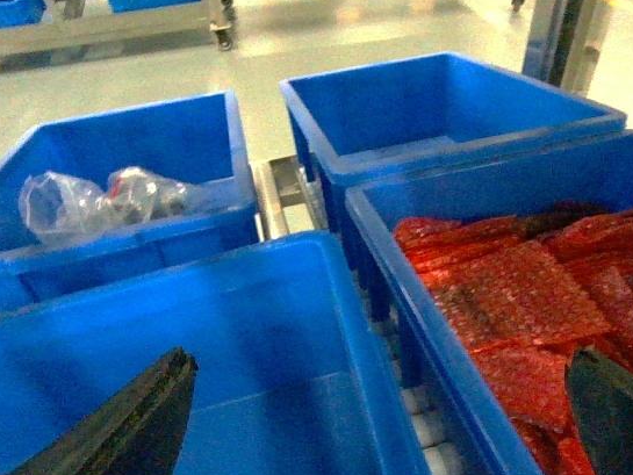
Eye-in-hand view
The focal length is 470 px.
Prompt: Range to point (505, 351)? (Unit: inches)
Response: 14.6 inches

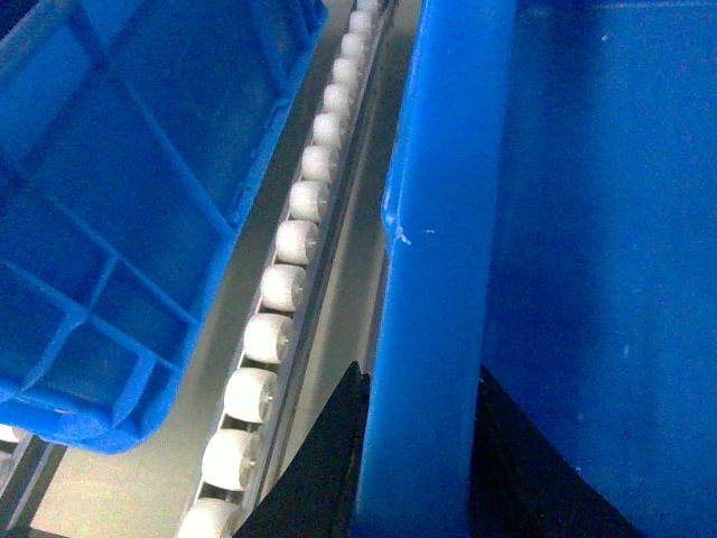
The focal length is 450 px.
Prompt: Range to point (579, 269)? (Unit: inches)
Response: 8.7 inches

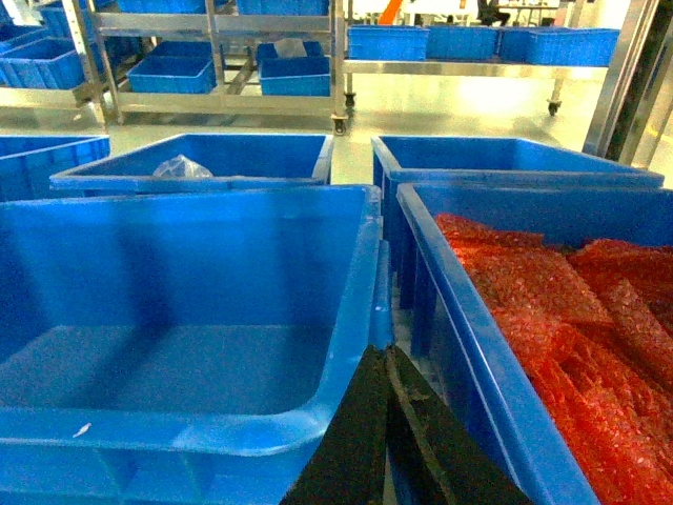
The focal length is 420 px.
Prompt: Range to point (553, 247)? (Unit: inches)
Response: 20.9 inches

